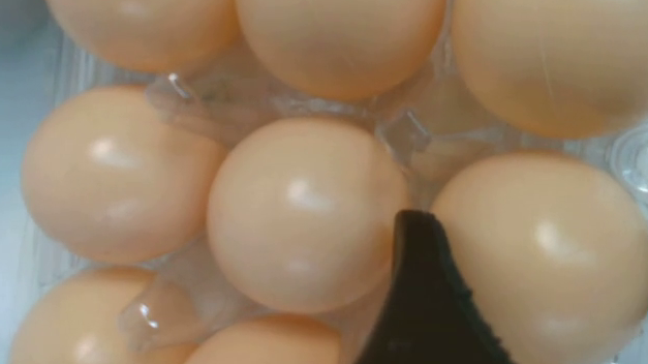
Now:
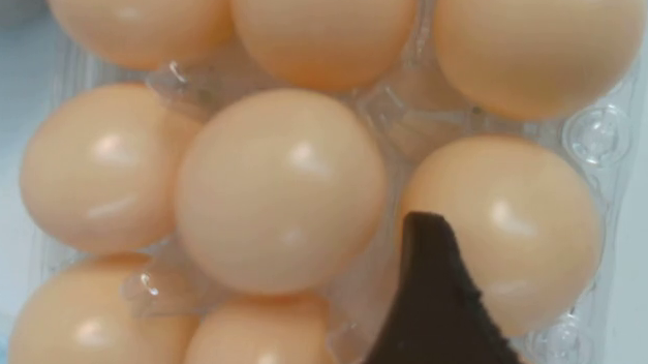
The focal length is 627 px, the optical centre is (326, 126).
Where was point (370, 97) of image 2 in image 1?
[389, 114]
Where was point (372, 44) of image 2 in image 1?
[390, 58]
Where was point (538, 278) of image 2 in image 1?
[592, 325]
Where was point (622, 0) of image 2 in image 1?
out of view
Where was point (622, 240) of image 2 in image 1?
out of view
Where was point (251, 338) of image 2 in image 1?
out of view
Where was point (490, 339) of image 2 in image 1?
on the gripper
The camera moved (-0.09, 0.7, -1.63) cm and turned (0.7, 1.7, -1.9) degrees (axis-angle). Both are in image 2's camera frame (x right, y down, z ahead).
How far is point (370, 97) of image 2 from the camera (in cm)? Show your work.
In image 1: (389, 114)
Lens distortion: small
With the camera's turn undone = (389, 114) rotated by (-0.7, -1.7, 1.9) degrees = (370, 123)
Parallax in y = 123 - 97 = 26 px
Pixels from centre = 123 - 126 = -3 px
Depth = (focal length * move down - pixels from centre * move ahead) / parallax = (627 * 0.7 - (-3) * (-1.63)) / 26 = (438.9 - 4.89) / 26 = 434.01 / 26 = 16.7 cm
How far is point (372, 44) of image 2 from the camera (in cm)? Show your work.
In image 1: (390, 58)
Lens distortion: small
With the camera's turn undone = (390, 58) rotated by (-0.7, -1.7, 1.9) degrees = (373, 68)
Parallax in y = 68 - 44 = 24 px
Pixels from centre = 68 - 126 = -58 px
Depth = (focal length * move down - pixels from centre * move ahead) / parallax = (627 * 0.7 - (-58) * (-1.63)) / 24 = (438.9 - 94.54) / 24 = 344.36 / 24 = 14.3 cm
